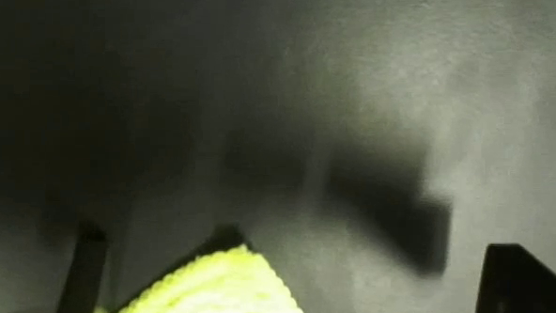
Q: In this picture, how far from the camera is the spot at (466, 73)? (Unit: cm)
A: About 17.1 centimeters.
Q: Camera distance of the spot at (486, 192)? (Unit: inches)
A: About 7.2 inches.
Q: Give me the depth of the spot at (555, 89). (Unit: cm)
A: About 17.9 centimeters.
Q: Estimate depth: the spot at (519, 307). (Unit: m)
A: About 0.154 meters.
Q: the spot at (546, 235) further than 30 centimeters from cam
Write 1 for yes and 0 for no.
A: 0
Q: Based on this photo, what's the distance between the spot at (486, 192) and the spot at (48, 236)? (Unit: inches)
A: About 4.3 inches.
